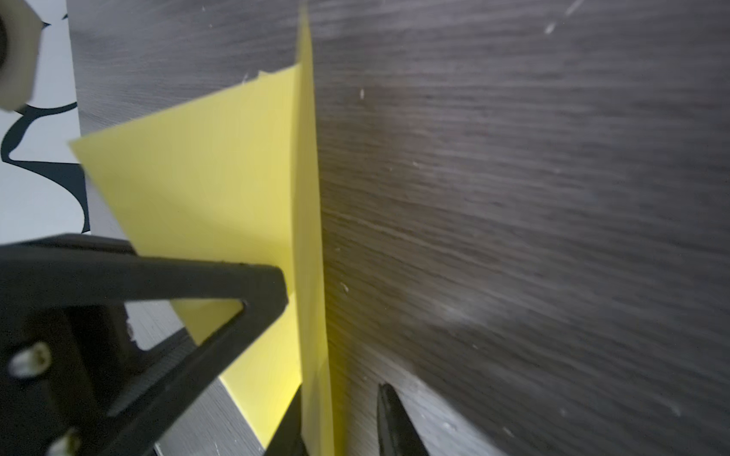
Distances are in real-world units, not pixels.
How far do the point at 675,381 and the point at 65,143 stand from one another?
0.680m

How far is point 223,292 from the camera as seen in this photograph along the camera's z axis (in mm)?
90

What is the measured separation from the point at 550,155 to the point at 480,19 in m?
0.038

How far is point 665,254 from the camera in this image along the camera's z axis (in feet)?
0.212

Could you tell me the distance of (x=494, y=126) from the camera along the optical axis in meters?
0.080

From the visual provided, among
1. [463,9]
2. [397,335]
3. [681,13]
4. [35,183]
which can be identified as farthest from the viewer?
[35,183]

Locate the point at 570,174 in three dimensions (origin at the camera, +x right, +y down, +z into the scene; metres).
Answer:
(0.048, -0.012, 0.072)

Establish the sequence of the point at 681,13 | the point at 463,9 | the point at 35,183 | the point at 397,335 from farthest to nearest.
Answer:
the point at 35,183, the point at 397,335, the point at 463,9, the point at 681,13

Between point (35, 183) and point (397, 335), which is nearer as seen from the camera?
point (397, 335)

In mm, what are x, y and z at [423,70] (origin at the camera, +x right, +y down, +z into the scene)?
(17, -44, 89)

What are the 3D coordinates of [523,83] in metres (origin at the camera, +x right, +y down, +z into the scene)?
(0.039, -0.034, 0.075)

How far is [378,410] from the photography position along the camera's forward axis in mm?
84

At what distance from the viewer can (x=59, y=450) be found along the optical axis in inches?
2.73

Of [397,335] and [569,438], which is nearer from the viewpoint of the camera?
[569,438]

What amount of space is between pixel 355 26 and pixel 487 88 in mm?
51

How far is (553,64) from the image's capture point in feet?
0.234

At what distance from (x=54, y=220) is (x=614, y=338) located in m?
0.688

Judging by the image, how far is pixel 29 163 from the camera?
41.7 centimetres

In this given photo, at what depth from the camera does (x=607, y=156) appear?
0.068 m

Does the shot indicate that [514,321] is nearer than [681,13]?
No

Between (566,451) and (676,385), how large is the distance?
0.030 meters

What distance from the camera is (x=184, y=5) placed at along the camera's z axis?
16.8cm

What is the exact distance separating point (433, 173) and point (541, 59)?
0.036 m
